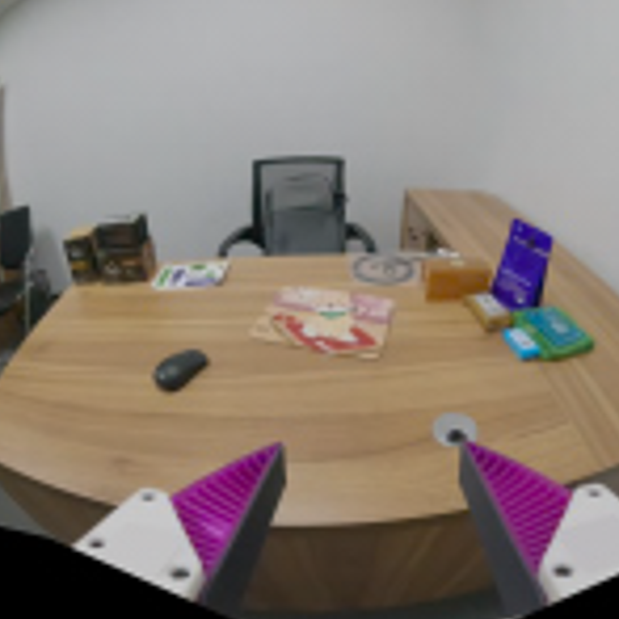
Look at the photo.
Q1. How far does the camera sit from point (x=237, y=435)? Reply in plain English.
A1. The z-distance from the camera to point (x=237, y=435) is 50.9 centimetres.

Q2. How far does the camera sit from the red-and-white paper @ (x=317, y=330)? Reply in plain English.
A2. The z-distance from the camera to the red-and-white paper @ (x=317, y=330) is 71.2 centimetres.

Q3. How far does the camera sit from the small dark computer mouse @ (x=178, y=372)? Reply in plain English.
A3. The z-distance from the camera to the small dark computer mouse @ (x=178, y=372) is 58.6 centimetres.

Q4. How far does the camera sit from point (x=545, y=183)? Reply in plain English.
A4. The z-distance from the camera to point (x=545, y=183) is 117.7 centimetres.

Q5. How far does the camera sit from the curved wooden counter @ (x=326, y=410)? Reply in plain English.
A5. The z-distance from the camera to the curved wooden counter @ (x=326, y=410) is 54.7 centimetres.

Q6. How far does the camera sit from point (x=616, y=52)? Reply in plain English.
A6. The z-distance from the camera to point (x=616, y=52) is 58.9 centimetres.

